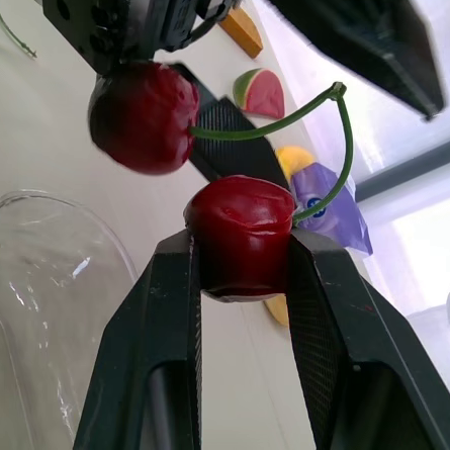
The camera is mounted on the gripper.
Q1. What width must the gripper clear to close on the red cherry located at (x=144, y=110)? Measure in m. No need to be exact. Tell me briefly.
A1. 0.03 m wide.

Q2. Need depth of the red cherry located at (x=144, y=110) from the camera. Measure in m. No need to be exact. Tell me briefly.
A2. Around 0.10 m.

